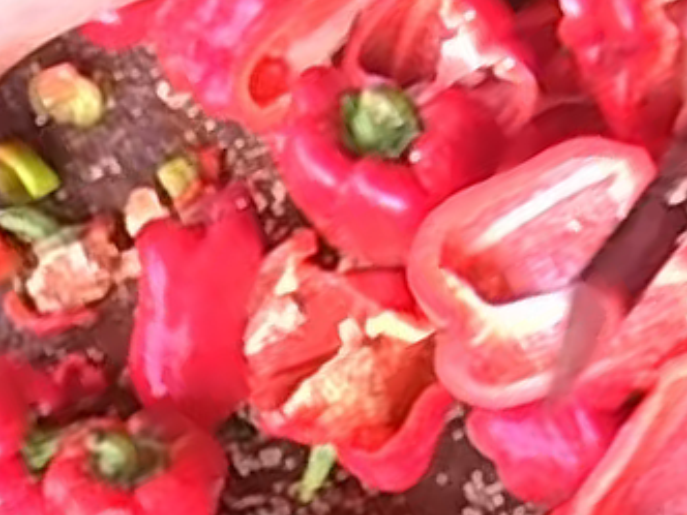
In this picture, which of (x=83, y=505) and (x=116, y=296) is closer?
(x=83, y=505)

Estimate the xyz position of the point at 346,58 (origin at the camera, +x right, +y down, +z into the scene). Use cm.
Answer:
(0.2, -9.6, 64.0)

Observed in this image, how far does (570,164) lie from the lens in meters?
0.518

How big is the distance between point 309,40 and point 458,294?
175mm

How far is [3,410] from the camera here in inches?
24.09

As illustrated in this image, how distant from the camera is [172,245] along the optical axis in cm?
63.6

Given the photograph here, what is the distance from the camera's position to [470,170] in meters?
0.559

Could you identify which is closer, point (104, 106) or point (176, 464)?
point (176, 464)

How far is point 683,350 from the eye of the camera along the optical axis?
1.662 ft

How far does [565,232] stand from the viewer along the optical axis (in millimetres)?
538

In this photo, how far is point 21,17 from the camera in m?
0.606

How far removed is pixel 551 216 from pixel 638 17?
8.9 centimetres

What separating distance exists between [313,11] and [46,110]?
0.164 m

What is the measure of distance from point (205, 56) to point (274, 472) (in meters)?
0.211

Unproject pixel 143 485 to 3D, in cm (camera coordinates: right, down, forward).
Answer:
(-8.3, 9.5, 57.4)

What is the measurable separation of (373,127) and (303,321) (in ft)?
0.413

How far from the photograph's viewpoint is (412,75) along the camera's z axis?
64.7 cm

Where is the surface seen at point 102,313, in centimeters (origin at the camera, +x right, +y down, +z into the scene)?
(-11.9, 2.7, 68.1)

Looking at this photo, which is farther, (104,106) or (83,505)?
(104,106)

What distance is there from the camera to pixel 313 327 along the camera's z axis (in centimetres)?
65.1

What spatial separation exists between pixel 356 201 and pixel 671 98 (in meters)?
0.141
